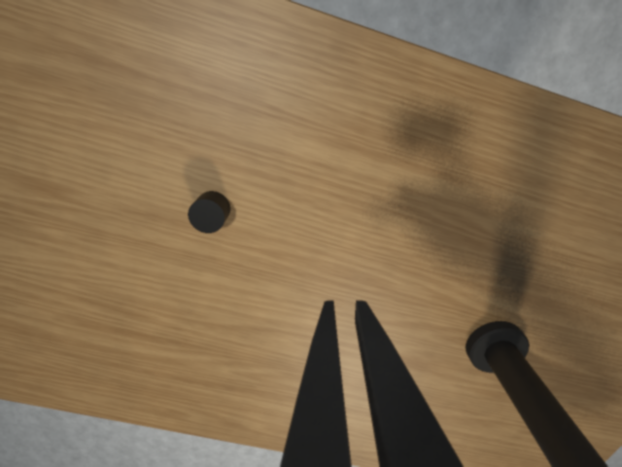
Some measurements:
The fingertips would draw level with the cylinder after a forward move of 298 millimetres.
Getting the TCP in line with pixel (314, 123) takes 6 millimetres to the left and 12 millimetres up.
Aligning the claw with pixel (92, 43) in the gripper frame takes 246 millimetres to the left and 94 millimetres up.
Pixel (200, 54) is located 369 millimetres from the end effector's fingertips.
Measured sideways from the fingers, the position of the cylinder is 133 millimetres to the left.
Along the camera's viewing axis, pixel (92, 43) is 366 millimetres out.
